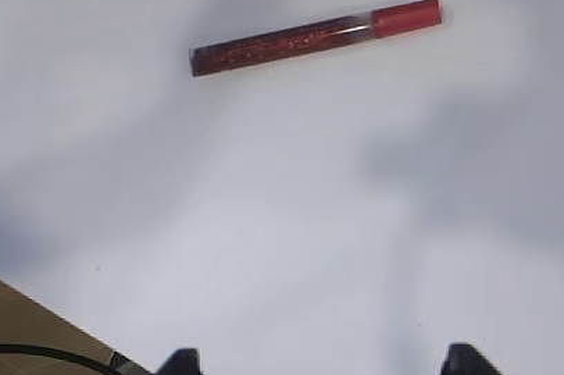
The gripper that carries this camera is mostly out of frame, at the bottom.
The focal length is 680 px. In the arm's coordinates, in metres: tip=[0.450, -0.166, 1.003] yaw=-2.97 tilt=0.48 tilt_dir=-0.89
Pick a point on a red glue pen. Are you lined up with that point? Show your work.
Red glue pen: at (314, 36)
Where the gripper would land: (417, 271)
Error right in the picture ≈ -0.052 m
Error up in the picture ≈ 0.118 m
Picture right, in the arm's axes = (cos(yaw), sin(yaw)) = (cos(-2.97), sin(-2.97)) = (-0.985, -0.171)
Picture up, in the arm's axes = (-sin(yaw), cos(yaw)) = (0.171, -0.985)
Move = error right · picture right + error up · picture up = -0.052 · (-0.985, -0.171) + 0.118 · (0.171, -0.985) = (0.071, -0.107) m
Goal = tip + move = (0.450, -0.166) + (0.071, -0.107) = (0.521, -0.273) m
Length of the move = √(0.071² + (-0.107)²) = 0.128 m
Lined up (within 0.02 m)? 0.128 ≥ 0.02, so no
